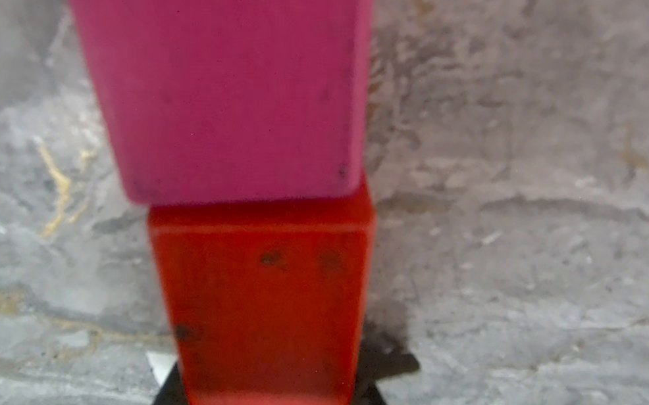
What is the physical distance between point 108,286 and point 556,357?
9.6 cm

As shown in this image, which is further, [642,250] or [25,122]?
[642,250]

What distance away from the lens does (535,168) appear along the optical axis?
74mm

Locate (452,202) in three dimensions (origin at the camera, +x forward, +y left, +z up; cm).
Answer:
(7.6, -2.0, 0.1)

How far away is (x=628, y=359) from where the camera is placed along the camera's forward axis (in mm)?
112

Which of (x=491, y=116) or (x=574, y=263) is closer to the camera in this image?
(x=491, y=116)

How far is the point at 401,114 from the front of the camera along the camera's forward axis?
0.064 metres

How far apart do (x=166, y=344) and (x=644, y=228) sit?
0.300 ft

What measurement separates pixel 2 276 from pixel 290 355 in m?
0.054

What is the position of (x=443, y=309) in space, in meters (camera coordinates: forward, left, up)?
(0.095, -0.023, -0.019)

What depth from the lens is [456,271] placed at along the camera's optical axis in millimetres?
88

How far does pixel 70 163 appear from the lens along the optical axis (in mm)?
63

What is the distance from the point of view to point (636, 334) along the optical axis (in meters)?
0.106

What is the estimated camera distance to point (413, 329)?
0.320 ft

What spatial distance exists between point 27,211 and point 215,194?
3.9cm

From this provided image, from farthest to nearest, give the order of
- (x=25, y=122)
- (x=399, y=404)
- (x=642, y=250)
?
(x=399, y=404), (x=642, y=250), (x=25, y=122)

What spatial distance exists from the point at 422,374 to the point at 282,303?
57 mm

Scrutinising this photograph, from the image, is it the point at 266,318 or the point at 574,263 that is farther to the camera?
the point at 574,263

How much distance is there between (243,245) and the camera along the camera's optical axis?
0.056 meters

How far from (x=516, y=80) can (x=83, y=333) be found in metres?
0.089

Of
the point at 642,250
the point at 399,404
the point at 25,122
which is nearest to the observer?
the point at 25,122

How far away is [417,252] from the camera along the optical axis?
83 mm

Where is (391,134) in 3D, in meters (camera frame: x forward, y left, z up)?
(0.066, -0.010, 0.010)
